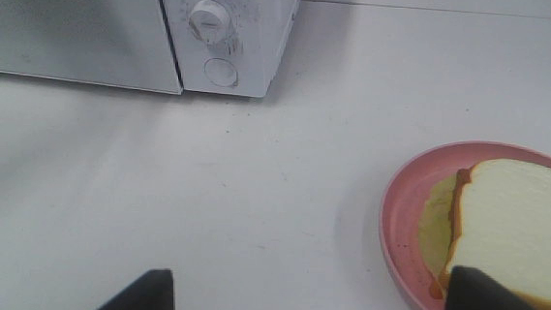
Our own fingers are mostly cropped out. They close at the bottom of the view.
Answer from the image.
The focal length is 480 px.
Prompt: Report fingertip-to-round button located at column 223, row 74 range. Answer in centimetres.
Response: around 42.8 cm

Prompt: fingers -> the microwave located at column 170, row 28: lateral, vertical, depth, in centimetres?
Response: left by 12.9 cm, then up by 3.8 cm, then forward by 40.4 cm

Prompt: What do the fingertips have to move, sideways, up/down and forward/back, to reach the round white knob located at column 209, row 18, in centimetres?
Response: left by 8.5 cm, then up by 4.9 cm, then forward by 37.2 cm

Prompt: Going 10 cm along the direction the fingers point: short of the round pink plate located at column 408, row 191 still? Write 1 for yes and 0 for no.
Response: 1

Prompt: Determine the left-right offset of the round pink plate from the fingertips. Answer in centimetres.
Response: right by 9.6 cm

